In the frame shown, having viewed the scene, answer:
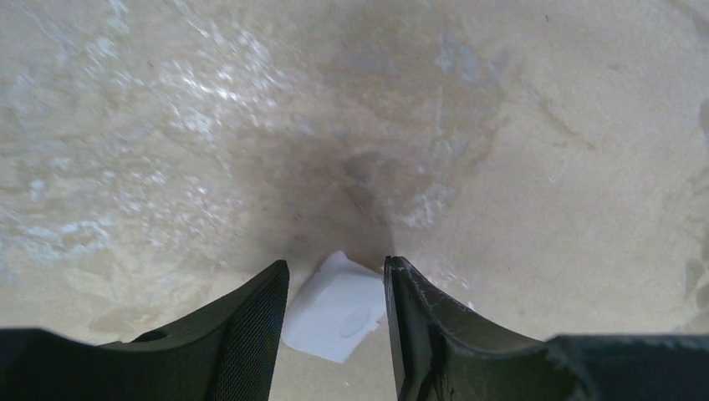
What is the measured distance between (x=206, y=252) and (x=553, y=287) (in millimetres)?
160

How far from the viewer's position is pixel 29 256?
13.7cm

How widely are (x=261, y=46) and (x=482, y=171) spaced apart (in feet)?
0.319

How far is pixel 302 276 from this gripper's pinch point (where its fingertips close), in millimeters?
19

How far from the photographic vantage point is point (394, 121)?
13.6 cm

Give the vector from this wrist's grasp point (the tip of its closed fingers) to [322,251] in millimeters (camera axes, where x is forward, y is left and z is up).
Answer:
(3, 8, 4)

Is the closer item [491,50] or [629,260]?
[491,50]

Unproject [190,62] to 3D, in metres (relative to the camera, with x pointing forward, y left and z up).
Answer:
(0.121, 0.058, 0.048)

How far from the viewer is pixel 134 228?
0.138 meters

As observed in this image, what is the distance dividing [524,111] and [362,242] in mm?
84

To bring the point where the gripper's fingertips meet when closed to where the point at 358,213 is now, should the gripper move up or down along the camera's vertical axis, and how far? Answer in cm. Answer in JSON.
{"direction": "up", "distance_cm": 2.0}

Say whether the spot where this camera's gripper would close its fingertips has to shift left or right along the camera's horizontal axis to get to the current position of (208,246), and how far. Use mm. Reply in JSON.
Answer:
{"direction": "left", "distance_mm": 53}

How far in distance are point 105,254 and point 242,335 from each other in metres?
0.090

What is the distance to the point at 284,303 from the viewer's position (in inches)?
5.41

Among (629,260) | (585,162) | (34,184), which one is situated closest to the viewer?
(34,184)

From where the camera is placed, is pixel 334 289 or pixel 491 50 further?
pixel 334 289

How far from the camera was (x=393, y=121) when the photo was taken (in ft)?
0.447

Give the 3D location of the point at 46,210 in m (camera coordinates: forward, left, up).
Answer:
(0.132, 0.117, -0.002)

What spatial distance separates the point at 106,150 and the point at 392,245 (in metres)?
0.114

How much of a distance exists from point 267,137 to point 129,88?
0.049m

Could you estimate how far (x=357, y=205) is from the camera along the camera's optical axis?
5.75 inches

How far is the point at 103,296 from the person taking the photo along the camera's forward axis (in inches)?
5.76

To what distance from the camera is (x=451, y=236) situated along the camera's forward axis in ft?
0.513

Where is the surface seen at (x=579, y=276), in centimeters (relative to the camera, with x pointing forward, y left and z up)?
(17.3, -10.7, -3.5)

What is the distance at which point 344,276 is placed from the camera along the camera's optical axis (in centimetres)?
15.4

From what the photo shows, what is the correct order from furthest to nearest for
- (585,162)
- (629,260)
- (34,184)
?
(629,260) → (585,162) → (34,184)

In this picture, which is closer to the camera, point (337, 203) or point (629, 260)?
point (337, 203)
